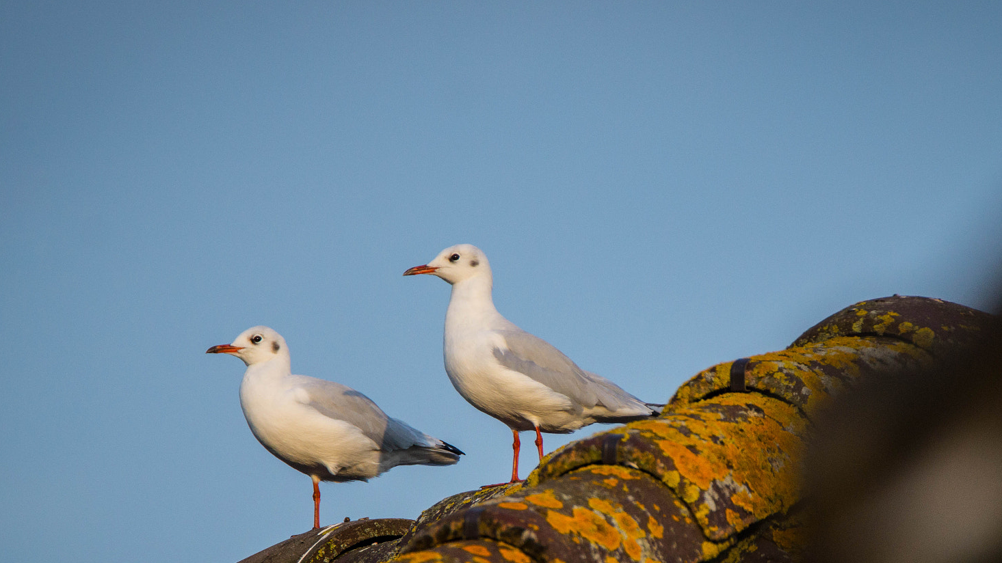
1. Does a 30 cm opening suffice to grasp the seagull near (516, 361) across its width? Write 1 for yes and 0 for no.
1
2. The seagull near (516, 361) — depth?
222.7 cm
